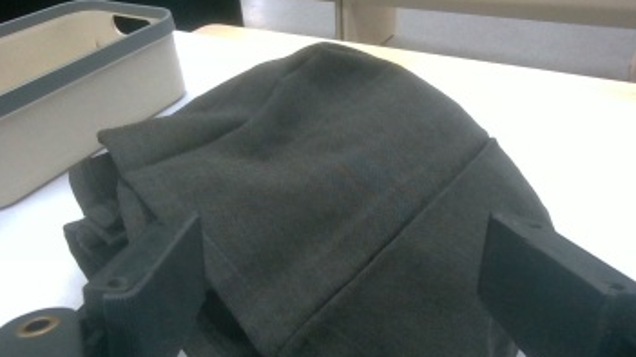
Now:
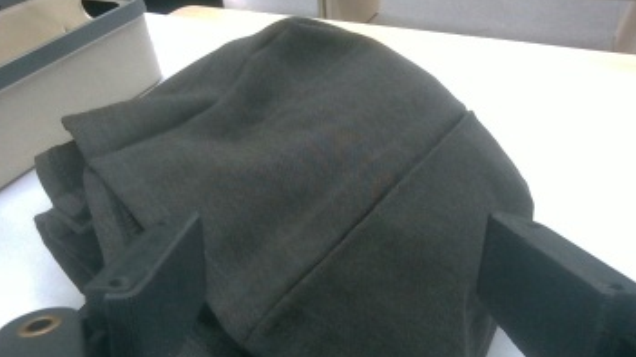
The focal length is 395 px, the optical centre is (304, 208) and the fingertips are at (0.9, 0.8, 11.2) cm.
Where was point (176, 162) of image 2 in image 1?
[207, 178]
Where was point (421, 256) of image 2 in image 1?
[446, 281]
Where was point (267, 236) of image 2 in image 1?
[296, 255]
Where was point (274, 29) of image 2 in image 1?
[304, 54]
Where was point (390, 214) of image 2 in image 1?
[417, 238]
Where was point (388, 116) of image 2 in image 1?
[415, 142]
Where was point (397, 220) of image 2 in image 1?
[424, 244]
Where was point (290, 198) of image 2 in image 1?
[319, 218]
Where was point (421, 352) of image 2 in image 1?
out of view
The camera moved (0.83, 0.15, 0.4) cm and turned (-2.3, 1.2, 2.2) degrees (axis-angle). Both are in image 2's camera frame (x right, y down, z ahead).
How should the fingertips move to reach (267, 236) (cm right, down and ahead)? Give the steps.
In image 1: (296, 255)
Lens distortion: small
With the camera's turn undone = (296, 255) rotated by (2.3, -1.2, -2.2) degrees = (289, 239)
Shift in x = 289 - 267 = 22 px
Pixels from centre = 289 - 304 = -15 px
Depth = (focal length · move right - pixels from centre · move ahead) / shift = (395 · 0.83 - (-15) · 0.4) / 22 = (327.85 - (-6)) / 22 = 333.85 / 22 = 15.2 cm
Right of the camera = (x - centre x) · depth / focal length = (267 - 304) · 15.2 / 395 = -1.4 cm
Down from the camera = (y - centre y) · depth / focal length = (236 - 208) · 15.2 / 395 = 1.1 cm
From the fingertips = (right, down, depth) - fingertips = (-1.4, 1.1, 15.2) - (0.9, 0.8, 11.2) = (-2.3, 0.3, 4.0) cm
If I closed now, would that point be between the fingertips? no
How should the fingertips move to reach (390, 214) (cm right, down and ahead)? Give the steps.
In image 1: (417, 238)
Lens distortion: small
With the camera's turn undone = (417, 238) rotated by (2.3, -1.2, -2.2) degrees = (409, 218)
Shift in x = 409 - 390 = 19 px
Pixels from centre = 409 - 304 = 105 px
Depth = (focal length · move right - pixels from centre · move ahead) / shift = (395 · 0.83 - 105 · 0.4) / 19 = (327.85 - 42) / 19 = 285.85 / 19 = 15.0 cm
Right of the camera = (x - centre x) · depth / focal length = (390 - 304) · 15.0 / 395 = 3.3 cm
Down from the camera = (y - centre y) · depth / focal length = (214 - 208) · 15.0 / 395 = 0.2 cm
From the fingertips = (right, down, depth) - fingertips = (3.3, 0.2, 15.0) - (0.9, 0.8, 11.2) = (2.4, -0.6, 3.8) cm
If I closed now, would that point be between the fingertips? no
